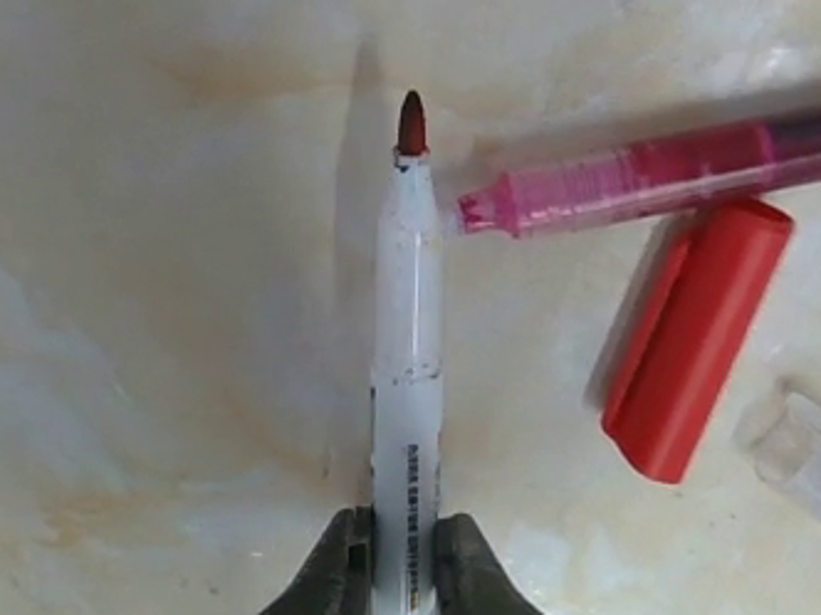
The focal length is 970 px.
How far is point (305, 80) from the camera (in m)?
0.119
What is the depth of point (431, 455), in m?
0.133
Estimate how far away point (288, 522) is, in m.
0.156
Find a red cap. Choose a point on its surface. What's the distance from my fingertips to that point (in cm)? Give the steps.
Where the fingertips would meet: pixel (409, 541), depth ≈ 14.9 cm
Red cap: pixel (713, 280), depth ≈ 12.8 cm
Forward = object depth − fingertip depth = 12.8 − 14.9 = -2.1 cm
Right of the fingertips ≈ 4.0 cm
Down from the fingertips ≈ -3.7 cm
Distance = √(forward² + right² + down²) = √((-2.1)² + 4.0² + (-3.7)²) = 5.8 cm
